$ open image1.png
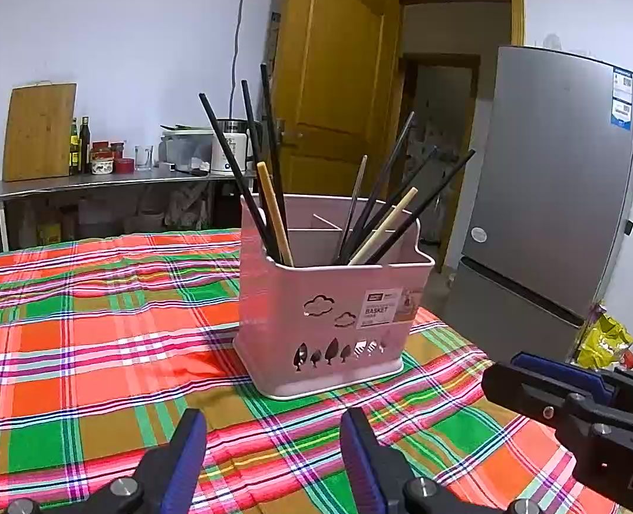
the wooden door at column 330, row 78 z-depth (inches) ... 66
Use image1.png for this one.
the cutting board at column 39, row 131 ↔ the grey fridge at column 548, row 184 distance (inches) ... 73
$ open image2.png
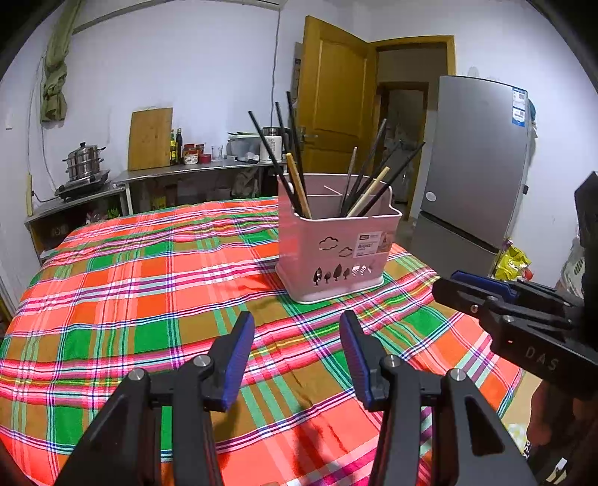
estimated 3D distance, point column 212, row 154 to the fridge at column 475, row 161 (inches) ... 63
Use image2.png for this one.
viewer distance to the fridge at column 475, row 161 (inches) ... 29
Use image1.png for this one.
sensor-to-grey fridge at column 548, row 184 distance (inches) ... 36
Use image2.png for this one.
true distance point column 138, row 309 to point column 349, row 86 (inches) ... 78
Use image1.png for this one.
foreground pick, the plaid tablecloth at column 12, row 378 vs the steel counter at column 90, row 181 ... plaid tablecloth
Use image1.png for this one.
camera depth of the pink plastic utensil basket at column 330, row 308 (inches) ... 10
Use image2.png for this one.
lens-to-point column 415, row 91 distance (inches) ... 90
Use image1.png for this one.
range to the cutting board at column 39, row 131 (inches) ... 45
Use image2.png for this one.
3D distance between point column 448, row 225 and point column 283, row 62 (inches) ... 68
